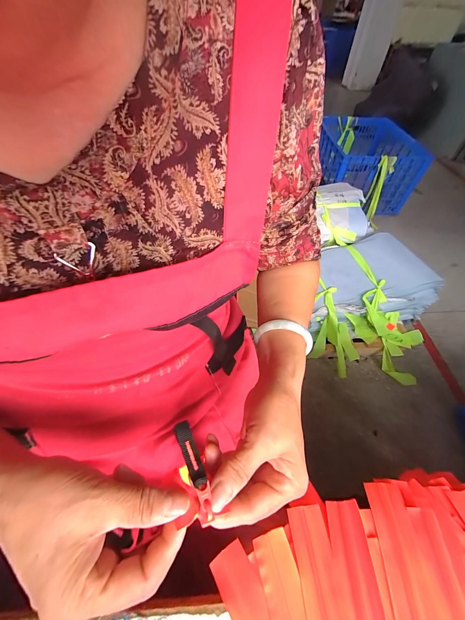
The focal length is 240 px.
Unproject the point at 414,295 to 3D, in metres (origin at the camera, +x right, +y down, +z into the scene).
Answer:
(0.827, -0.067, 1.083)

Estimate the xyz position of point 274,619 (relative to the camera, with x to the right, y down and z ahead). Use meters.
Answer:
(0.035, 0.255, 0.197)

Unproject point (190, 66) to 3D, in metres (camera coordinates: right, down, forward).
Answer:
(-0.025, -0.144, 0.141)

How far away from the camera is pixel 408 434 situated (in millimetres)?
995

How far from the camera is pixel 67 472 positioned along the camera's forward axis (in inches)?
6.20

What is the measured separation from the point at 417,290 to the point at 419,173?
988mm

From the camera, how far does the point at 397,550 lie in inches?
8.39

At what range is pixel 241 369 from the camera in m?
0.359

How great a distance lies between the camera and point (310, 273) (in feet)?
1.114

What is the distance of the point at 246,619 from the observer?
200 millimetres

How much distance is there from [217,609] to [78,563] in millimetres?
151

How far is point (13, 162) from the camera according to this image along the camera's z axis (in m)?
0.134

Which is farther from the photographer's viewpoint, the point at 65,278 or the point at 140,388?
the point at 140,388

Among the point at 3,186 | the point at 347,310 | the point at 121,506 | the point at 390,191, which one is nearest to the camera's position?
the point at 3,186

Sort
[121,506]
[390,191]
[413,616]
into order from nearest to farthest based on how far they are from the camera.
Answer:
1. [121,506]
2. [413,616]
3. [390,191]

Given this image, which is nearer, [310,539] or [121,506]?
[121,506]

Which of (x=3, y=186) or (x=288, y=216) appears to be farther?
(x=288, y=216)

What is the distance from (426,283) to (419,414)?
59.3cm

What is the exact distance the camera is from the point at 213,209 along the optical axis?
0.187 m

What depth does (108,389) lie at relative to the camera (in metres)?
0.230

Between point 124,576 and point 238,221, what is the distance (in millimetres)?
246

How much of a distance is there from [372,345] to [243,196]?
1196 mm

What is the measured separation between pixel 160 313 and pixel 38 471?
128 mm
